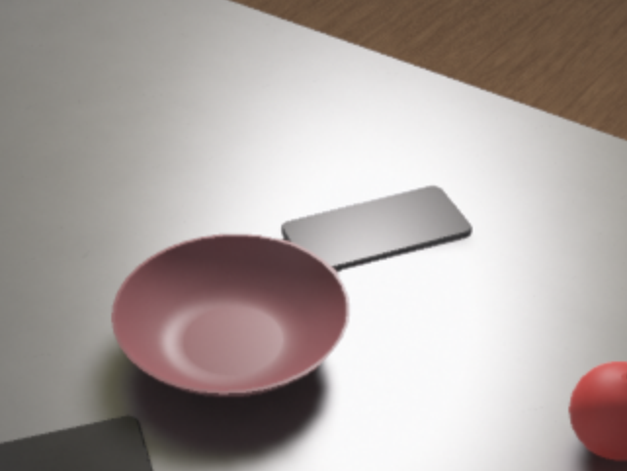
**Question:** What distance is the spot at pixel x=49, y=407 from the camera at? No need to be exact.
**Answer:** 916 millimeters.

**Question:** Looking at this photo, what's the depth of the bowl located at x=231, y=313? No need to be exact.
**Answer:** 995 millimeters.

**Question:** Could you check if the phone located at x=49, y=470 is closer to the camera than 480 millimeters?
**Answer:** No.

**Question:** How distant is the spot at pixel x=610, y=428 from the spot at pixel x=155, y=178? No need to be exact.
**Answer:** 507 millimeters.

